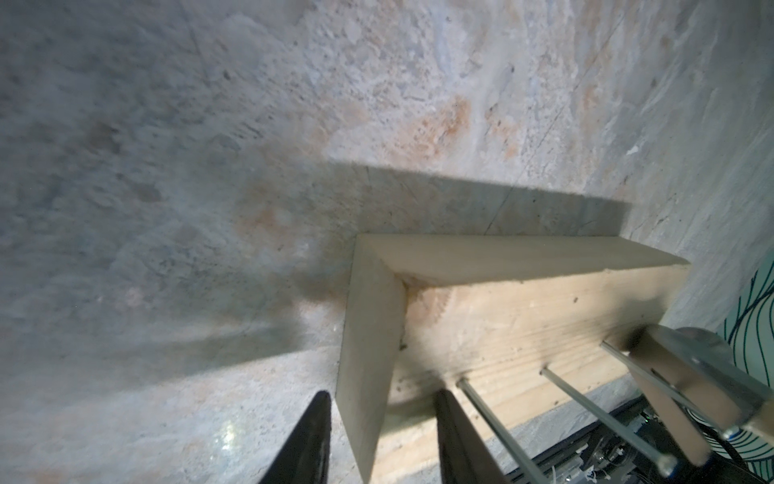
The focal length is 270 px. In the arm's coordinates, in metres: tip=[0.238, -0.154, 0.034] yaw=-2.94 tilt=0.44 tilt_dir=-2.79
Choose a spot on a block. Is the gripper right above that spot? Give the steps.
Block: pixel (482, 308)
Where the gripper would land: (383, 400)
Offset right in the image ~ 0.029 m
Offset up in the image ~ 0.034 m
Image right, in the arm's axes = (cos(yaw), sin(yaw)) = (cos(-2.94), sin(-2.94)) = (-0.980, -0.200)
Image up, in the arm's axes = (-sin(yaw), cos(yaw)) = (0.200, -0.980)
Move = offset right * image right + offset up * image up = 0.029 * (-0.980, -0.200) + 0.034 * (0.200, -0.980) = (-0.022, -0.039) m
New position = tip + move = (0.238, -0.154) + (-0.022, -0.039) = (0.216, -0.193) m
Length of the move = sqrt((-0.022)**2 + (-0.039)**2) = 0.045 m
Lined up (within 0.02 m)? 0.045 >= 0.02, so no
